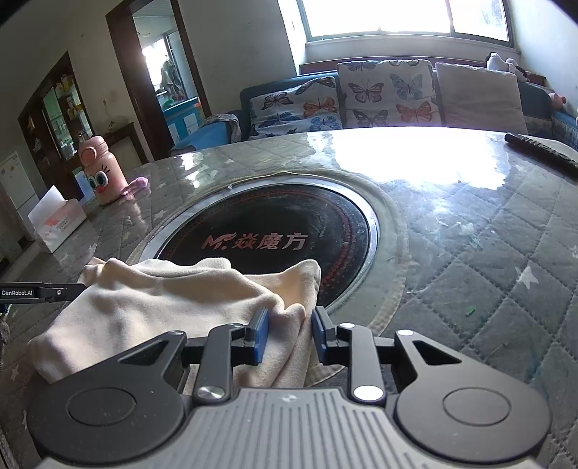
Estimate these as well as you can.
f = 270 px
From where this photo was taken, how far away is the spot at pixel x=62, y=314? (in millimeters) 190 mm
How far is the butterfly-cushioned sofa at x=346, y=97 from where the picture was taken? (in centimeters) 145.5 cm
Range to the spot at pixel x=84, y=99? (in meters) 2.052 m
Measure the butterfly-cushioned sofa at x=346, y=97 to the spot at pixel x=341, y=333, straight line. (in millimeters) 1713 mm
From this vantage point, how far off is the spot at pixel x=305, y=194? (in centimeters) 31.6 cm
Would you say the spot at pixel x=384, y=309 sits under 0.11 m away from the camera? No
